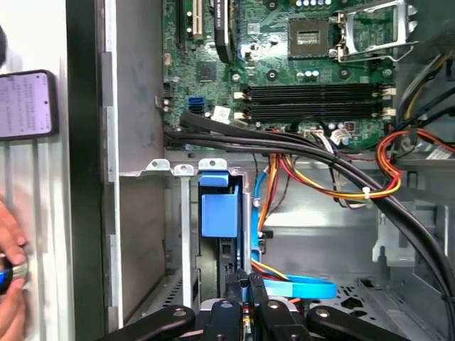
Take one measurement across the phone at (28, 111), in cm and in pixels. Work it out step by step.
Physical size ≈ 8.0 cm
Edge pixels: (28, 72), (28, 138)
Apparent size = 138 − 72 = 66 px
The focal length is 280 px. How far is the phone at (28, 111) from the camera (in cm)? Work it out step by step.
Distance = focal length × physical size / apparent size = 280 × 8.0 / 66 = 33.9 cm
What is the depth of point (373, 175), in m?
0.299
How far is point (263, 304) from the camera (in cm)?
11.1
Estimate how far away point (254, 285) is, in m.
0.137
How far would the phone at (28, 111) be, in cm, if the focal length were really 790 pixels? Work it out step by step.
Distance = focal length × physical size / apparent size = 790 × 8.0 / 66 = 95.8 cm
